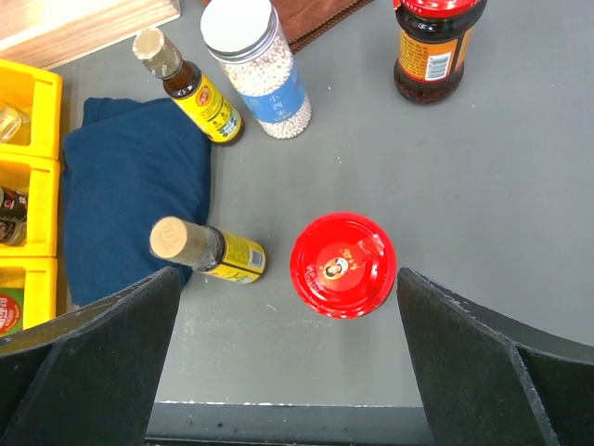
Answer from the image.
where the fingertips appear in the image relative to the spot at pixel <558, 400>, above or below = above
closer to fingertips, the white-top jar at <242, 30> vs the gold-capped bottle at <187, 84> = white-top jar
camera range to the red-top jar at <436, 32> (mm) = 268
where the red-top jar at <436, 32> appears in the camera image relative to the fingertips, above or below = above
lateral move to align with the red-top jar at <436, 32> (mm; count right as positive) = 108
